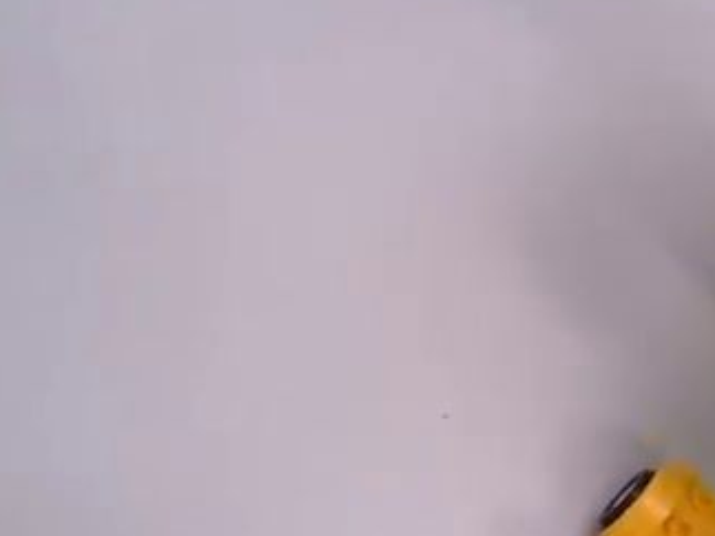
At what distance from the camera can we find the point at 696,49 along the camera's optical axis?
43.1cm

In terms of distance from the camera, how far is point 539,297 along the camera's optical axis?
1.140 feet

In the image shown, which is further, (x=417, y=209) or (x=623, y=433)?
(x=417, y=209)

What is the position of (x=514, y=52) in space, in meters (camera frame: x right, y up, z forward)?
(0.075, 0.102, 0.414)

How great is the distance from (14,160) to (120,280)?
6.4 cm

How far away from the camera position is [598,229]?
36.8 cm

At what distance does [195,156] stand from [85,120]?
0.044 m

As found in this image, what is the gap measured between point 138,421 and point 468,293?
13.1cm

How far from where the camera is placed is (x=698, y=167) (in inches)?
15.46

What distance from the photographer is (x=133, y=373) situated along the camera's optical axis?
315mm

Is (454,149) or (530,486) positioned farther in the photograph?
(454,149)

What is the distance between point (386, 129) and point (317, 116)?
2.9cm

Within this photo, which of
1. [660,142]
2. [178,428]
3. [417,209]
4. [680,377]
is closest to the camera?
[178,428]

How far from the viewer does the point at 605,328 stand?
1.127 ft

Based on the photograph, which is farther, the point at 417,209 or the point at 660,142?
the point at 660,142

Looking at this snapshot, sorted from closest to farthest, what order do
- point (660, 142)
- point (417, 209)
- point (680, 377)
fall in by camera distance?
point (680, 377), point (417, 209), point (660, 142)

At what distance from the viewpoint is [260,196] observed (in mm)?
357

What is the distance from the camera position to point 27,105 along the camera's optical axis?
366 mm

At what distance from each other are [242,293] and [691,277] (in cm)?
18.9

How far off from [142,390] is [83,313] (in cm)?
3.6

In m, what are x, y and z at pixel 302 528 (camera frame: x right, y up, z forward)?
(-0.018, -0.088, 0.293)

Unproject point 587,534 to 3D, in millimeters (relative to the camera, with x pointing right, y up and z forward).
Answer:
(83, -97, 301)

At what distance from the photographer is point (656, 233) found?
1.215 ft
